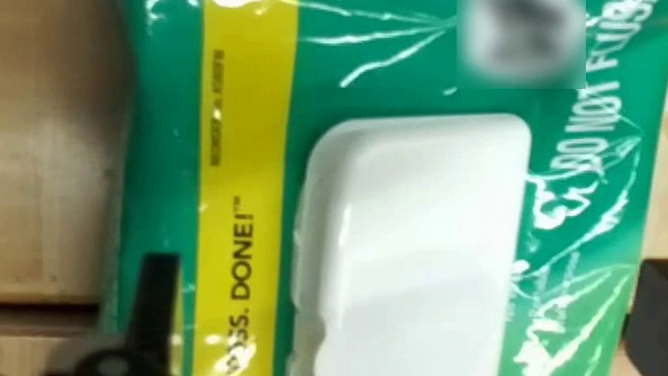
The photo places the closed white plastic lid @ (x=413, y=285) at a depth of 0.212 meters.
The distance from the soft green-and-yellow wipes pack @ (x=379, y=82) to the closed white plastic lid @ (x=413, y=285) is 0.052 meters.
The camera is separated from the soft green-and-yellow wipes pack @ (x=379, y=82) by 0.200 meters.
The distance from the camera to point (x=535, y=252) is 0.232 meters.
Looking at point (x=398, y=56) and point (x=54, y=316), the one further back is point (x=54, y=316).
Seen from the camera, point (x=17, y=343) lies at a depth of 0.247 meters.
Taking depth into account, point (x=122, y=112) and point (x=17, y=343) are 0.081 meters apart.
